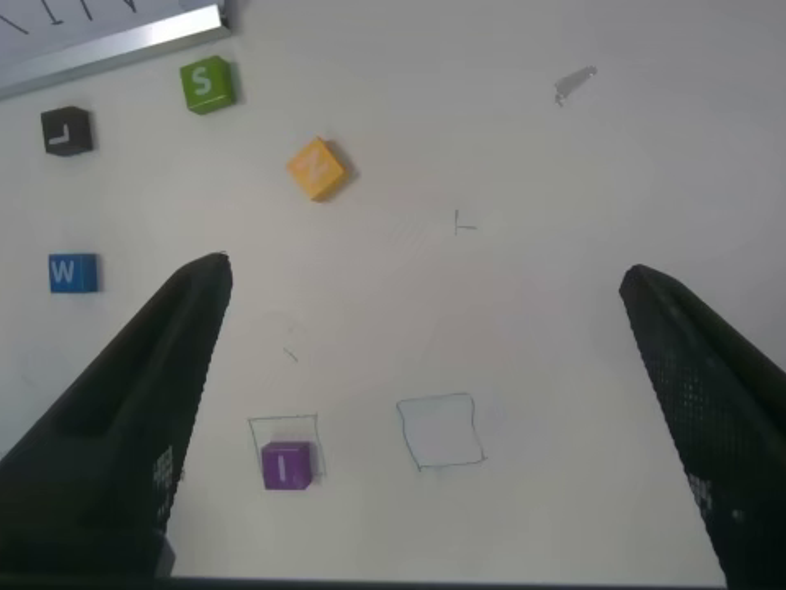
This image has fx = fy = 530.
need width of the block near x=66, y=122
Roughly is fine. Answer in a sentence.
A grasp on the block near x=66, y=122 requires a jaw opening of about 0.03 metres.
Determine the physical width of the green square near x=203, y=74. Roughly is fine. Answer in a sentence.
The width of the green square near x=203, y=74 is 0.03 metres.
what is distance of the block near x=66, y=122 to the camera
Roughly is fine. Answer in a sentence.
From the lens, the block near x=66, y=122 is about 0.38 metres away.
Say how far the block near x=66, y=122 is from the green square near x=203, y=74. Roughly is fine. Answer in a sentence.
A string stretched from the block near x=66, y=122 to the green square near x=203, y=74 would measure 0.11 metres.
